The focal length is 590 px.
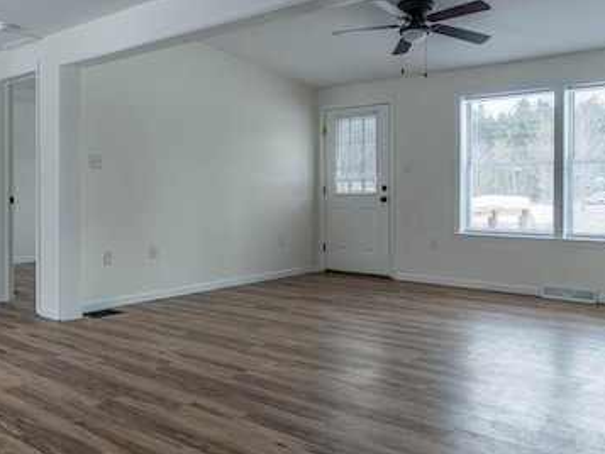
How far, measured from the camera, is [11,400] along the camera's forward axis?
9.53ft

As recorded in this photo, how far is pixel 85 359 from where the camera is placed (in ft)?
12.0

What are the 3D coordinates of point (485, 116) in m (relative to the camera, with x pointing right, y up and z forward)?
(1.99, 1.22, 6.56)

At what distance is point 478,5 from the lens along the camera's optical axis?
424 cm

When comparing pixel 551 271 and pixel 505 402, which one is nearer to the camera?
pixel 505 402

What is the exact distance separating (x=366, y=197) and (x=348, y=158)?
1.93 feet

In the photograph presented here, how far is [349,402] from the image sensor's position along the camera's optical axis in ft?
9.84

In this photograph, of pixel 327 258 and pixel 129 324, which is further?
pixel 327 258

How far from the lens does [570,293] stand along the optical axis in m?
5.95

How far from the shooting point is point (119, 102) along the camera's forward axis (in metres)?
5.37

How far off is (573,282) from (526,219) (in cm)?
79

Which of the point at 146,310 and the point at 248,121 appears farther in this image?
the point at 248,121

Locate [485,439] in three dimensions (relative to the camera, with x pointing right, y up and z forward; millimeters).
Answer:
(781, -914, 2584)

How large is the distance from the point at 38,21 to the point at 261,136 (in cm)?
304

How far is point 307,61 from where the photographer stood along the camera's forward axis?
6.66 meters

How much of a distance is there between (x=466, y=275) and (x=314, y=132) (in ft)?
8.91

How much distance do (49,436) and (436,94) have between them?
558 centimetres

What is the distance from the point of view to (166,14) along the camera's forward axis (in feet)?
12.7

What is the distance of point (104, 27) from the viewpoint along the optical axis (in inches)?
169

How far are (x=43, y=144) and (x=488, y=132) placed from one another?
15.0 feet

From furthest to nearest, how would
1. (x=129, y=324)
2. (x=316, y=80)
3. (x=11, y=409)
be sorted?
(x=316, y=80), (x=129, y=324), (x=11, y=409)

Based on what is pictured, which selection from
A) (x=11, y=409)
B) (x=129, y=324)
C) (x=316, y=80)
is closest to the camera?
(x=11, y=409)

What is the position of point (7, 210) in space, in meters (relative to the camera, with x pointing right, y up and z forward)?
(-2.83, 0.16, 5.44)
